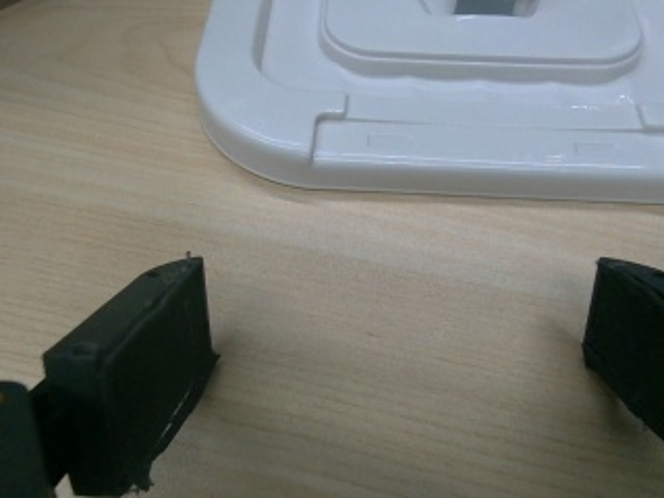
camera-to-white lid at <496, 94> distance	12.8 centimeters.
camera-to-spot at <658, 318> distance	6.5 centimeters.
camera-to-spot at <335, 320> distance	10.4 centimeters.
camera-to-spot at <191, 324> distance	8.0 centimeters.
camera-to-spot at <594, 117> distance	11.8 centimeters.
